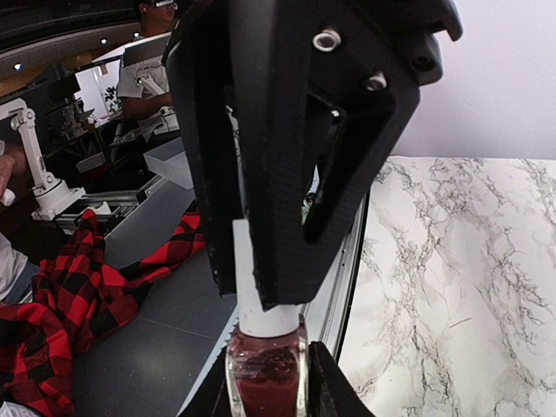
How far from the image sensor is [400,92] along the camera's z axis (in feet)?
0.280

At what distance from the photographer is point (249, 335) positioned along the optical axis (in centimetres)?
7.2

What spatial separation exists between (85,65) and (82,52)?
1.696m

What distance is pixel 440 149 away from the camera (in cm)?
57.9

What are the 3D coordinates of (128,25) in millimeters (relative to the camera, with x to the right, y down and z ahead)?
(-2684, -3406, 4511)

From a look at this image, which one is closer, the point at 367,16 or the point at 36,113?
the point at 367,16

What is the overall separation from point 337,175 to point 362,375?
231 millimetres

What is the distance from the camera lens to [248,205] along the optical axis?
0.067m

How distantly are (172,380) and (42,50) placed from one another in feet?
17.908

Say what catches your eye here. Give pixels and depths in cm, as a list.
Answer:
- dark-red nail-polish bottle (267,378): 6.5 cm

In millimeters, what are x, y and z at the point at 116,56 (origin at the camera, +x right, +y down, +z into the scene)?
(-1999, -1955, 3216)

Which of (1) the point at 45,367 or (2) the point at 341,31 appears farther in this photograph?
(1) the point at 45,367

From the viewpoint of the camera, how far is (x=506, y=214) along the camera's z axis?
36.1 cm

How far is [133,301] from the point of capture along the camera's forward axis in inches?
14.22

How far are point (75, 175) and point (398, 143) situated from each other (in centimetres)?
284.1

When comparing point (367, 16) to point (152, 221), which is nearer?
point (367, 16)

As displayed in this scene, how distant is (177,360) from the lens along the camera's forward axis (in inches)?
11.48

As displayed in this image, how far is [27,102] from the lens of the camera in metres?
2.208
